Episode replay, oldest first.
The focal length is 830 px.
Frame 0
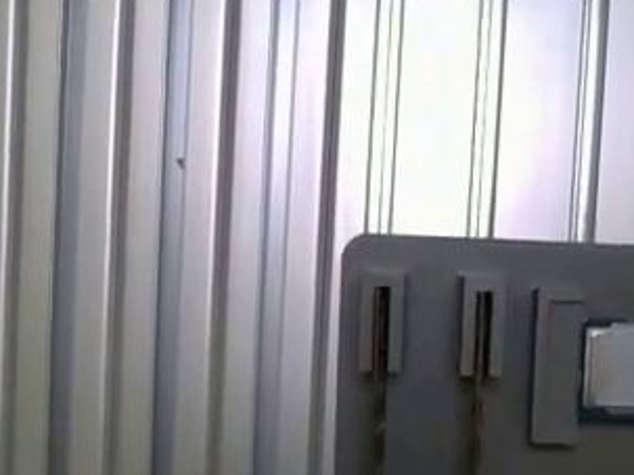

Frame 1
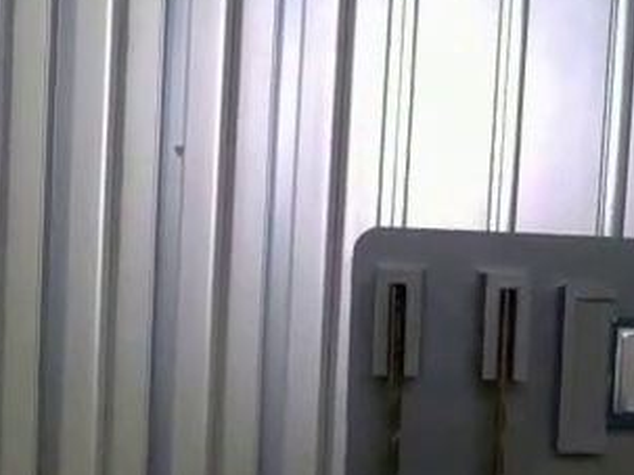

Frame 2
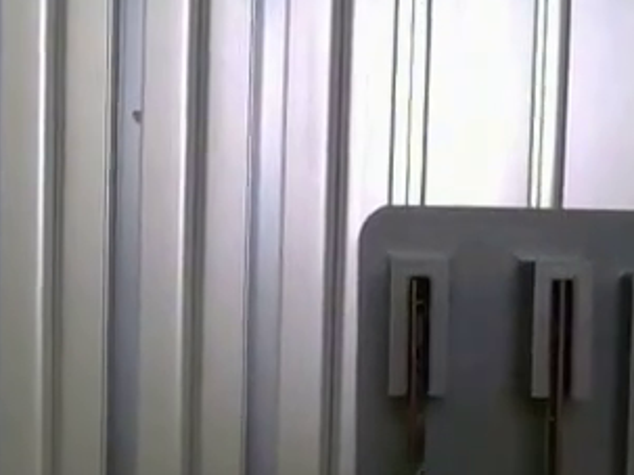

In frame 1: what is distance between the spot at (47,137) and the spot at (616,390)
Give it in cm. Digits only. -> 21.7
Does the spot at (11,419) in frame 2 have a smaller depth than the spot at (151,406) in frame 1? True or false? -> True.
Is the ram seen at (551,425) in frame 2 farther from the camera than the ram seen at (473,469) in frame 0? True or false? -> False.
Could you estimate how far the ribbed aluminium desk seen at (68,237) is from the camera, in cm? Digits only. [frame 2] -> 24.3
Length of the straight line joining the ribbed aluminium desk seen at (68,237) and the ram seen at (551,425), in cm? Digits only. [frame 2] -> 14.4
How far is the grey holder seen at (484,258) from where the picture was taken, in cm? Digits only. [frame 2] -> 22.2
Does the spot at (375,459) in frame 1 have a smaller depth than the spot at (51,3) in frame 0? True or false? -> True.
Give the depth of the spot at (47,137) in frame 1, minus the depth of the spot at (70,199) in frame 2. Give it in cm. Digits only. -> 6.6
